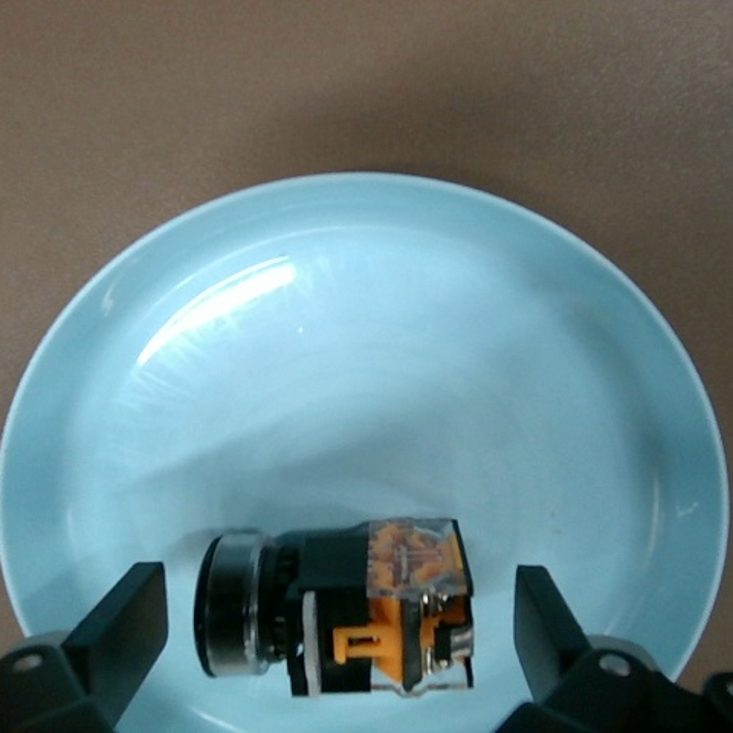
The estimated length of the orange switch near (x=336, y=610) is 0.066 meters.
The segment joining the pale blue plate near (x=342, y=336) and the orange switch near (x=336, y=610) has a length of 0.065 meters.
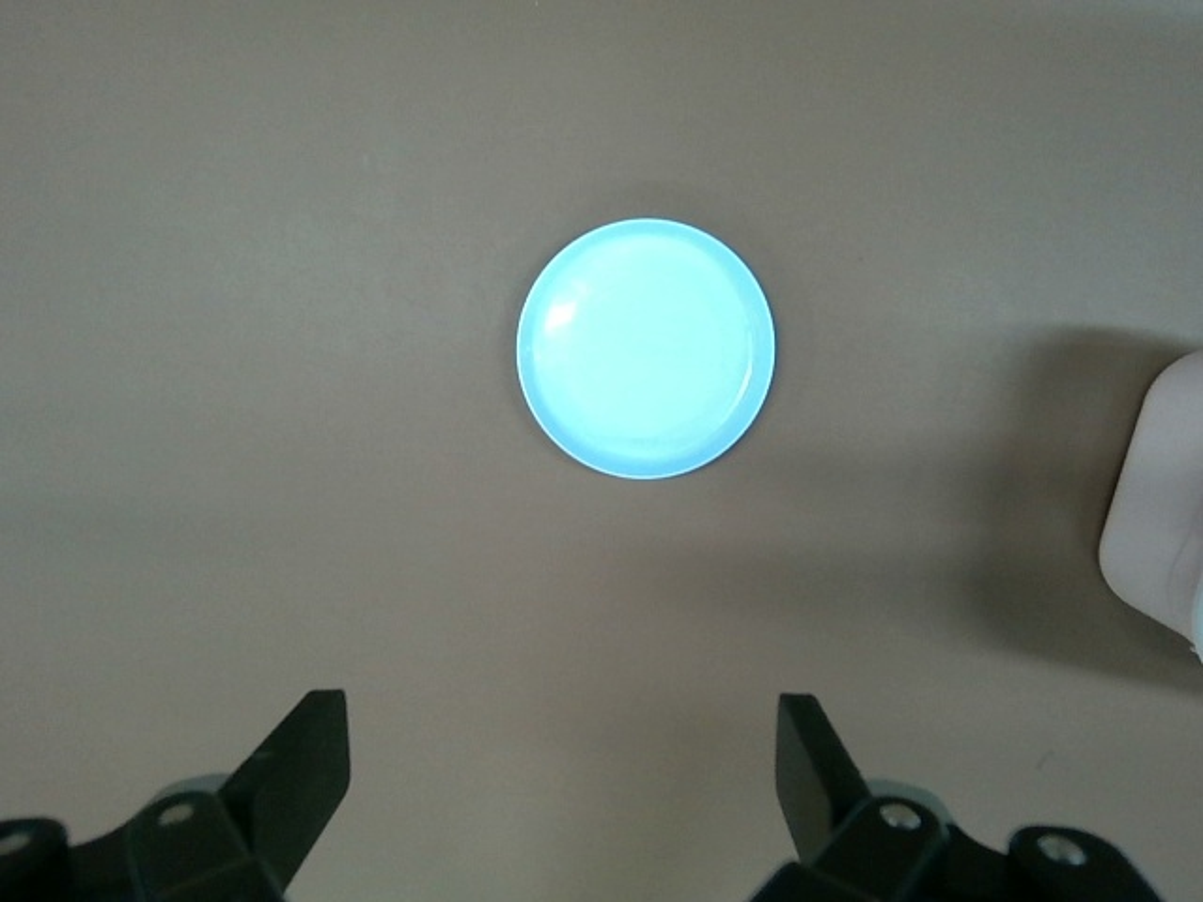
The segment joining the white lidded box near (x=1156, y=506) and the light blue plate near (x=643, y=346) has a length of 0.364 meters.
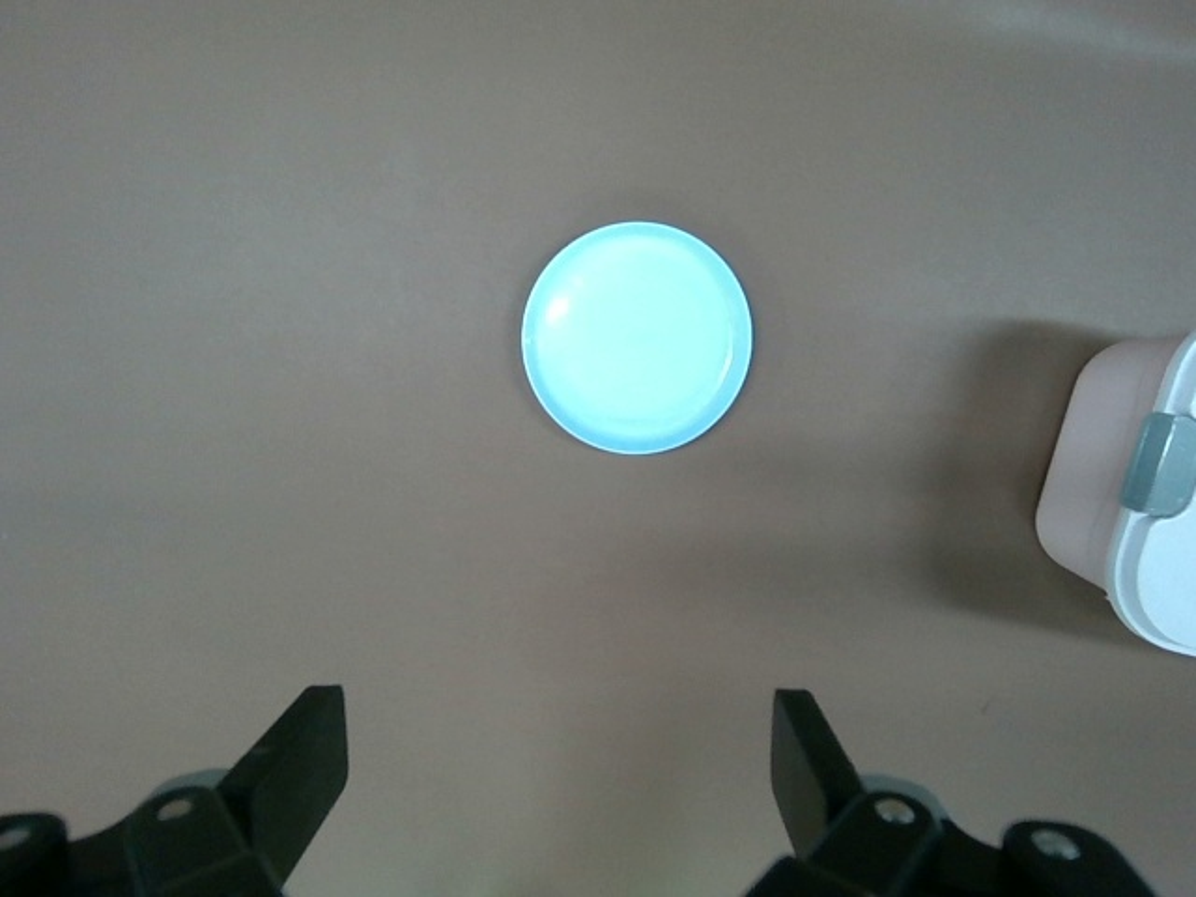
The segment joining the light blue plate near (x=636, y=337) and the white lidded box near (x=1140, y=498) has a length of 0.368 meters.
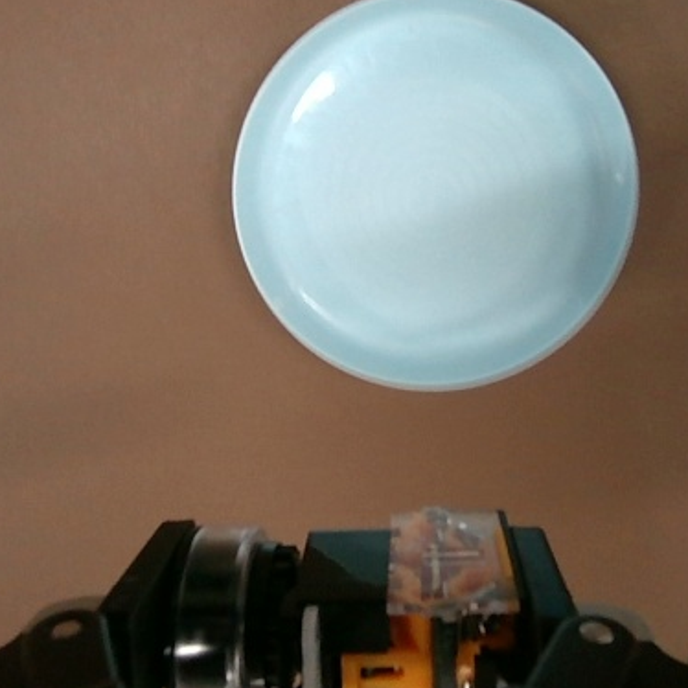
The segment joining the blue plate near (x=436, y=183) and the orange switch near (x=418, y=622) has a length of 0.244 meters.
